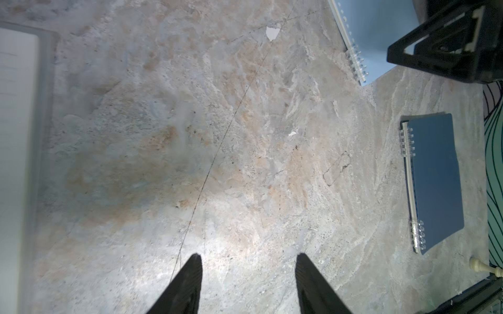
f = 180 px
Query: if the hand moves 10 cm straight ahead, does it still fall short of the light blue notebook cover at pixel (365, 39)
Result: yes
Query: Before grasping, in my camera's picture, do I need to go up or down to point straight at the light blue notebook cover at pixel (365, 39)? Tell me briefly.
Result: Should be up.
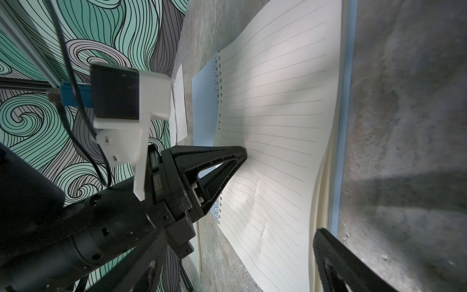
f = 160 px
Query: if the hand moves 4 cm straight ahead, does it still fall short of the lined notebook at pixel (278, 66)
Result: yes
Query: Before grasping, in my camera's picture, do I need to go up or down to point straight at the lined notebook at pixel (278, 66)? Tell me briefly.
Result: Should be up.
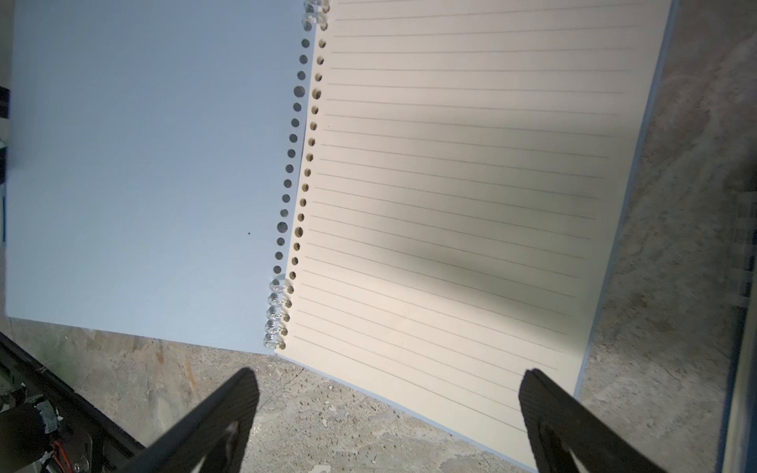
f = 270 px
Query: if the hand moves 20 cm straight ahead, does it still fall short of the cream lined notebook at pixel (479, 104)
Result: no
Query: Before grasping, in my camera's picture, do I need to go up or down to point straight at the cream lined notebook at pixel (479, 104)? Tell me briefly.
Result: Should be up.
